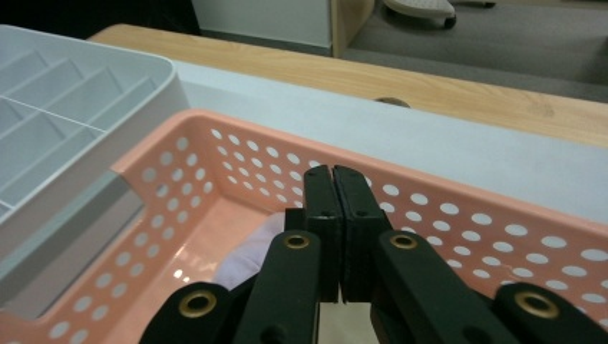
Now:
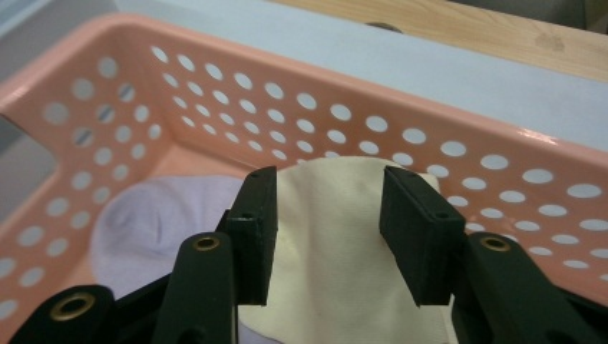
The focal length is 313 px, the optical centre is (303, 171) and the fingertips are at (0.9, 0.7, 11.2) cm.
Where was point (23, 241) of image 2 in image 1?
[118, 262]
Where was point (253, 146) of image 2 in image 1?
[279, 198]
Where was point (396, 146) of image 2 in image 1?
[407, 207]
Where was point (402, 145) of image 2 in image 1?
[411, 206]
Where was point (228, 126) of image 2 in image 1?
[262, 184]
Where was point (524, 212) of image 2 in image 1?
[516, 260]
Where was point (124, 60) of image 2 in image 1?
[192, 138]
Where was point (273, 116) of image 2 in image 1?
[294, 176]
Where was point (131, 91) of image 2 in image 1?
[194, 158]
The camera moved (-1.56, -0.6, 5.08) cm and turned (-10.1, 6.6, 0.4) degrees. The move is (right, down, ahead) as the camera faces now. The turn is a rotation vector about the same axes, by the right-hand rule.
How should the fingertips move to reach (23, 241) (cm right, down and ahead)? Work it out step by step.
Match in image 1: (118, 262)
Lens distortion: small
With the camera's turn undone = (118, 262) rotated by (10.1, -6.6, -0.4) degrees = (74, 211)
Disparity in x = 74 − 23 = 51 px
Pixels from centre = 74 − 303 = -229 px
Depth = (focal length × move right − pixels from centre × move ahead) / disparity = (313 × (-1.56) − (-229) × 5.08) / 51 = (-488.28 − (-1163.32)) / 51 = 675.04 / 51 = 13.2 cm
Right of the camera = (x − centre x) × depth / focal length = (23 − 303) × 13.2 / 313 = -11.8 cm
Down from the camera = (y − centre y) × depth / focal length = (241 − 171) × 13.2 / 313 = 3.0 cm
From the fingertips = (right, down, depth) − fingertips = (-11.8, 3.0, 13.2) − (0.9, 0.7, 11.2) = (-12.7, 2.3, 2.0) cm
Between the fingers? no
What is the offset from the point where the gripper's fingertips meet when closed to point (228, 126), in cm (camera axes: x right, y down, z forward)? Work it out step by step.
Match in image 1: (262, 184)
Lens distortion: small
With the camera's turn undone = (262, 184) rotated by (10.1, -6.6, -0.4) degrees = (224, 129)
Disparity in x = 224 − 228 = -4 px, too small to triangulate
Depth ≈ 16.9 cm
Right of the camera = (x − centre x) × depth / focal length = (228 − 303) × 16.9 / 313 = -4.0 cm
Down from the camera = (y − centre y) × depth / focal length = (126 − 171) × 16.9 / 313 = -2.4 cm
From the fingertips = (right, down, depth) − fingertips = (-4.0, -2.4, 16.9) − (0.9, 0.7, 11.2) = (-4.9, -3.1, 5.7) cm
Between the fingers? no
